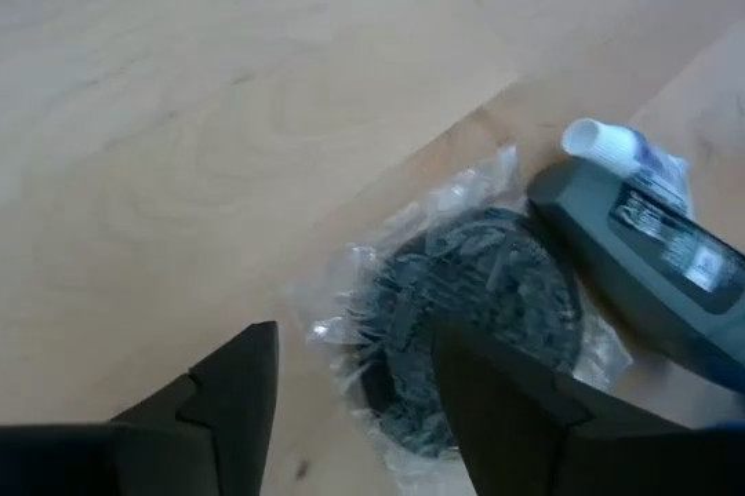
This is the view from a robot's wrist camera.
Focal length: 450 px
1. Hey, is the dark bottle at (646,255) within 0.27 m of your fingertips right now? Answer yes or no.
yes
